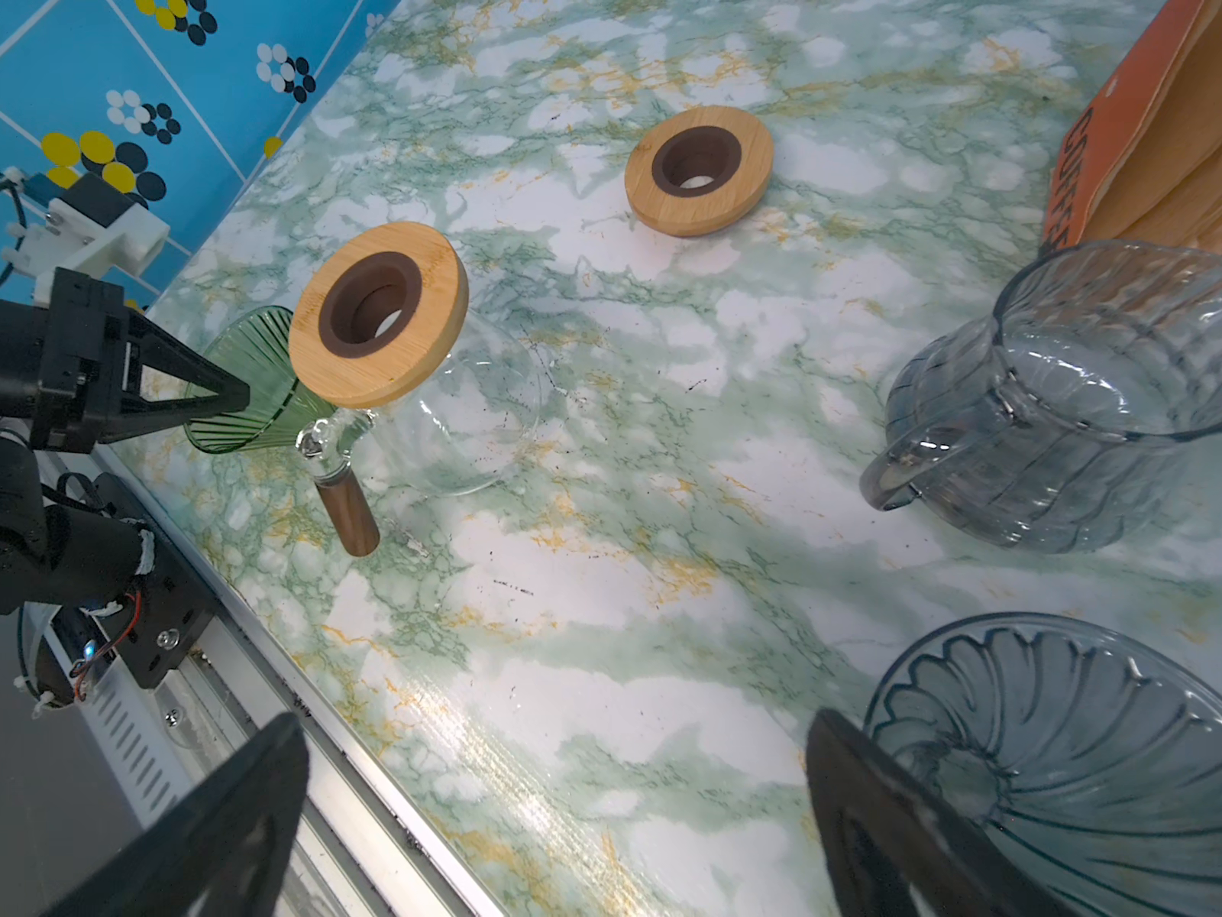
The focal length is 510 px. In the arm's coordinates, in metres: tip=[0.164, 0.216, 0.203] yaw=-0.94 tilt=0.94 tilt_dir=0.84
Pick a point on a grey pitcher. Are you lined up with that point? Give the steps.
Grey pitcher: pixel (1050, 412)
Spot straight below the gripper: (658, 716)
Error right in the image ≈ 0.154 m
Error up in the image ≈ 0.091 m
Image right, in the arm's axes = (cos(yaw), sin(yaw)) = (cos(-0.94), sin(-0.94)) = (0.590, -0.808)
Image up, in the arm's axes = (-sin(yaw), cos(yaw)) = (0.808, 0.590)
Move = error right × image right + error up × image up = 0.154 × (0.590, -0.808) + 0.091 × (0.808, 0.590) = (0.164, -0.071) m
New position = tip + move = (0.164, 0.216) + (0.164, -0.071) = (0.328, 0.145) m
Length of the move = √(0.164² + (-0.071)²) = 0.179 m
Lined up (within 0.02 m)? 0.179 ≥ 0.02, so no
